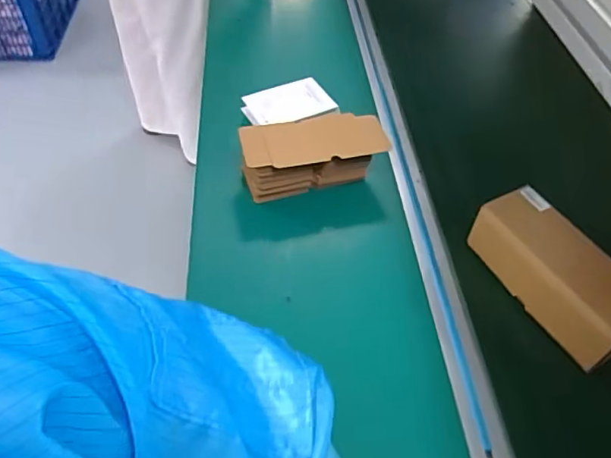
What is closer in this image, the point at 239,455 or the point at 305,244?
the point at 239,455

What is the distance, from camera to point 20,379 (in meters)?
0.165

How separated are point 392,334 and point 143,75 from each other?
4.343 ft

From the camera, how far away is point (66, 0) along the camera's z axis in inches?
97.40

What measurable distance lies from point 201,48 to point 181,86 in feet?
0.667

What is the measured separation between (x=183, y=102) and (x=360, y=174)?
3.585ft

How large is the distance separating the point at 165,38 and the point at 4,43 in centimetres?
113.5

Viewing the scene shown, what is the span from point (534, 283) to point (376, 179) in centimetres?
25.6

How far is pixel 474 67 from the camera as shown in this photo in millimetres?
1559

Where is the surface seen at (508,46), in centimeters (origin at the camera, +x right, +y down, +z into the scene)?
(58.4, -52.2, 144.7)

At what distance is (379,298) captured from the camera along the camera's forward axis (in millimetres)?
732

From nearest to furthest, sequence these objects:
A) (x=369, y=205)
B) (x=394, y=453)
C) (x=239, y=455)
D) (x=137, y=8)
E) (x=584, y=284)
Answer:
(x=239, y=455) < (x=584, y=284) < (x=394, y=453) < (x=369, y=205) < (x=137, y=8)

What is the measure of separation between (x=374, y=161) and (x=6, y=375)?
24.97 inches

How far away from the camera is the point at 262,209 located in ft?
2.518

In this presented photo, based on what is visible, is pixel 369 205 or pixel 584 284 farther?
pixel 369 205

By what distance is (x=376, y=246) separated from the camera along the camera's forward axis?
0.745 meters

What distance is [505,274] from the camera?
0.682 metres

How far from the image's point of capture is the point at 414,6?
1.666m

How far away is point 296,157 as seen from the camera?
2.338ft

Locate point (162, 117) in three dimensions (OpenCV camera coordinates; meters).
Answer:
(-0.485, -0.388, 1.828)

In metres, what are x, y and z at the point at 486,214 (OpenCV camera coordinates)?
(0.239, -0.019, 0.681)

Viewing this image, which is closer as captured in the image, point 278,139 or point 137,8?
point 278,139

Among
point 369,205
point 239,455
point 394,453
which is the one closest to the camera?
point 239,455
